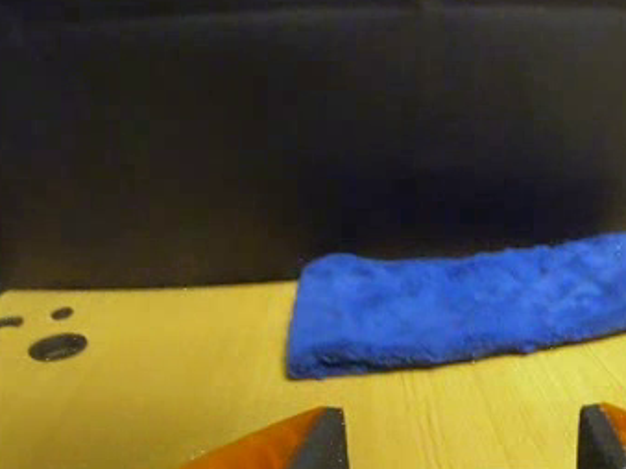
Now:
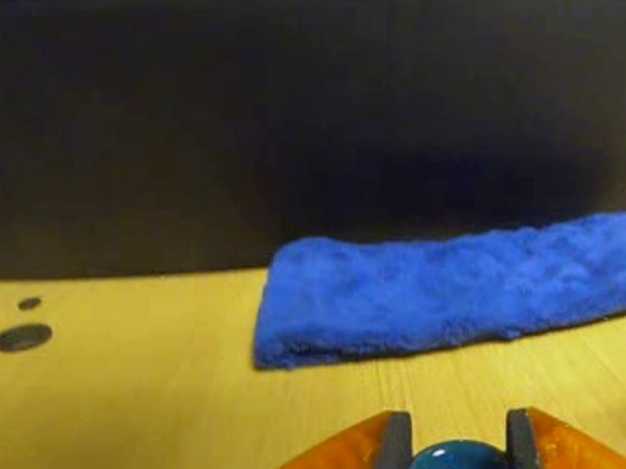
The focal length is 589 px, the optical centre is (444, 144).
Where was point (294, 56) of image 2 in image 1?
[324, 83]
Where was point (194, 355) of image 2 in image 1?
[228, 365]
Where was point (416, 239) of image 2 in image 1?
[436, 255]
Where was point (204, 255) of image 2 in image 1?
[233, 270]
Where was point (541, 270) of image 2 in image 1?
[556, 288]
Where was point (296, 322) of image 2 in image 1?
[326, 335]
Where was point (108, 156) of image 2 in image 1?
[141, 174]
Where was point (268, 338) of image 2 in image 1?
[300, 350]
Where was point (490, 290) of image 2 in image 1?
[507, 307]
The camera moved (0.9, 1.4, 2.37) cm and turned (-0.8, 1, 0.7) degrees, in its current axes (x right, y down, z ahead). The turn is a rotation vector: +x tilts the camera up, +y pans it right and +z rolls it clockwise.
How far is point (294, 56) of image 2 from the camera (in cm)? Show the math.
Match in image 1: (324, 83)
Lens distortion: too large to triangulate
Depth: about 39.8 cm
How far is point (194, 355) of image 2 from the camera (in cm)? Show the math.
Match in image 1: (228, 365)
Lens distortion: too large to triangulate
Depth: about 33.5 cm
